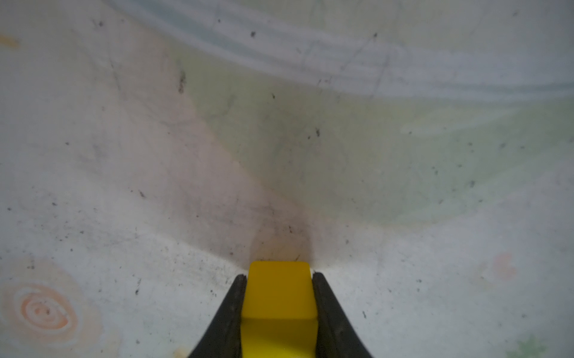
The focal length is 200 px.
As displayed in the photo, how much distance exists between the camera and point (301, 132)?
0.087 metres

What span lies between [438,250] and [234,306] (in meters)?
0.099

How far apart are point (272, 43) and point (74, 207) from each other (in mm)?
118

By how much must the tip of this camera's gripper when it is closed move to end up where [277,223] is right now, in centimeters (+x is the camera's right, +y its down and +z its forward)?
(-0.1, -2.7, 0.4)

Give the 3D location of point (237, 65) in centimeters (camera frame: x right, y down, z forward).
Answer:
(-1.7, -4.0, 8.1)

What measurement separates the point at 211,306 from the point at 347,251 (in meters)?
0.079

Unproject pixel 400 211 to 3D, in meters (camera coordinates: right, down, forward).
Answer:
(0.057, 0.017, 0.095)

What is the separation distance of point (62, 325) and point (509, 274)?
0.810 ft

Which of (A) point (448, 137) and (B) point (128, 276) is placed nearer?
(A) point (448, 137)

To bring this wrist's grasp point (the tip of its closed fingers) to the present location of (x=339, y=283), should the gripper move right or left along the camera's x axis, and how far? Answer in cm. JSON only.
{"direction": "right", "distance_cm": 3.2}

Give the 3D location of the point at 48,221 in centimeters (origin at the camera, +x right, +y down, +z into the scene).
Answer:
(-11.6, 2.4, 10.1)

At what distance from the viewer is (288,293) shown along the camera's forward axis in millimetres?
80

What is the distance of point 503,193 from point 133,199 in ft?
0.563

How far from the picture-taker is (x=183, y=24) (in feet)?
0.254

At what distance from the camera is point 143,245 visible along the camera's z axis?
0.339ft

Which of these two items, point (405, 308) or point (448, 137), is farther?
point (405, 308)

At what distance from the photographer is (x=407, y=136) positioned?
3.40 inches

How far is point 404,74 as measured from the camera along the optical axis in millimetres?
80

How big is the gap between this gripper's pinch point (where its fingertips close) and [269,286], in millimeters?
13

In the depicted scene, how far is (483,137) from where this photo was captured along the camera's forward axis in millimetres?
86

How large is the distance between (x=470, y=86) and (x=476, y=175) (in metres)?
0.037

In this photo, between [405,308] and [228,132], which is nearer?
[228,132]

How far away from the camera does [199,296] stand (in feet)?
0.363

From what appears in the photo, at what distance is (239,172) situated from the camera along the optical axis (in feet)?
0.302

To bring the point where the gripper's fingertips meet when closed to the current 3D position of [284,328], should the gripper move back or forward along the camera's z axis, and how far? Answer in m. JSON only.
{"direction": "back", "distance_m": 0.023}
